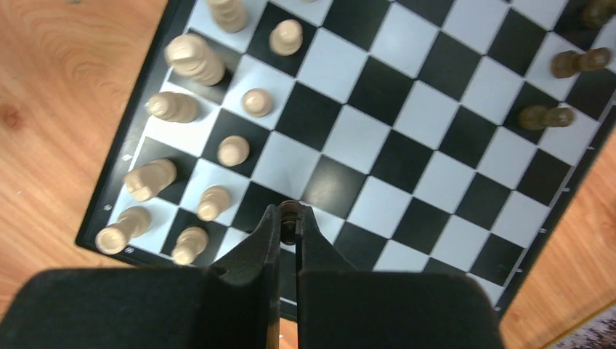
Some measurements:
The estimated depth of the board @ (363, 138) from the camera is 0.186 m.
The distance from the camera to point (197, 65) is 0.126 m.
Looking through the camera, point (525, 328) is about 0.247 m away.
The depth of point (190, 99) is 0.163 m.
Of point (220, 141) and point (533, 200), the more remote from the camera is point (533, 200).
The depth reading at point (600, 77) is 0.197 m.
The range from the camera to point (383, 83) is 0.182 m.
